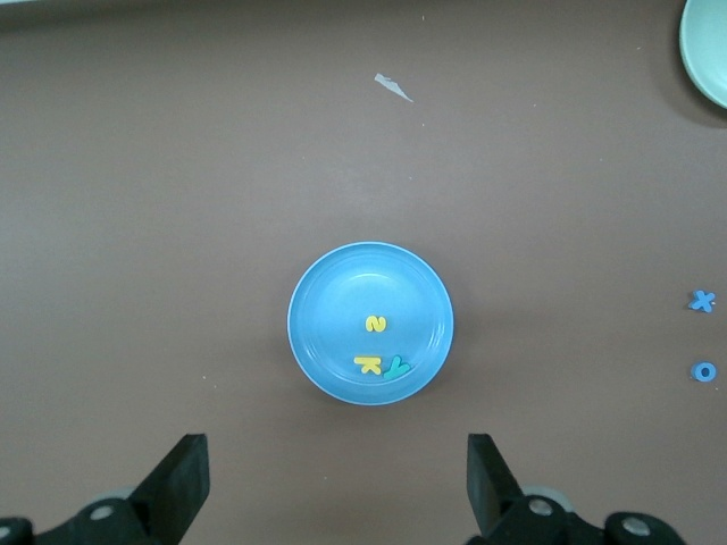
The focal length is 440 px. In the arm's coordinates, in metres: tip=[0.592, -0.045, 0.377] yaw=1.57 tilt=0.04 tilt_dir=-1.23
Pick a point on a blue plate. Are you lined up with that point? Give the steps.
Blue plate: pixel (369, 312)
Spot straight below the gripper: (369, 297)
Error right in the picture ≈ 0.000 m
Error up in the picture ≈ -0.019 m
Picture right, in the arm's axes = (cos(yaw), sin(yaw)) = (cos(1.57), sin(1.57)) = (0.001, 1.000)
Picture up, in the arm's axes = (-sin(yaw), cos(yaw)) = (-1.000, 0.001)
Move = error right × picture right + error up × picture up = 0.000 × (0.001, 1.000) + (-0.019) × (-1.000, 0.001) = (0.019, 0.000) m
Target = tip + move = (0.592, -0.045) + (0.019, 0.000) = (0.611, -0.045) m
Length of the move = √(0.019² + 0.000²) = 0.019 m
Lined up (within 0.02 m)? 0.019 < 0.02, so yes
